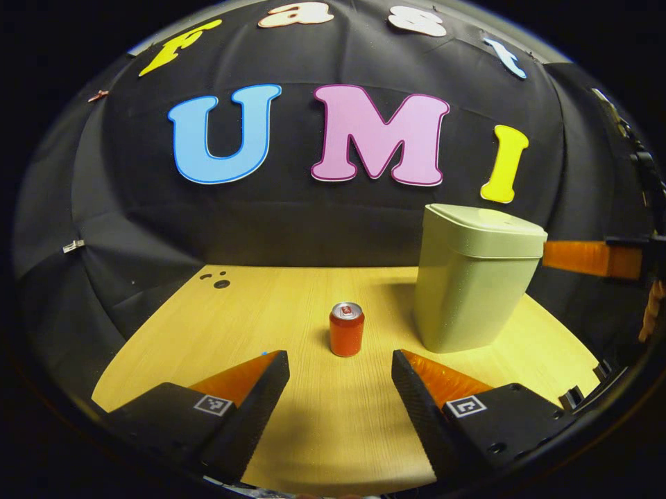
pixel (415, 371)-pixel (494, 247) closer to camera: pixel (415, 371)
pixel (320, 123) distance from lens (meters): 0.473
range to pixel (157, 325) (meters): 0.400
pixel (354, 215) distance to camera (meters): 0.614
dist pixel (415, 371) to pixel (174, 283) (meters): 0.871
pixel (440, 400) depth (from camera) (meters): 0.074
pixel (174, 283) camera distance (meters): 0.682
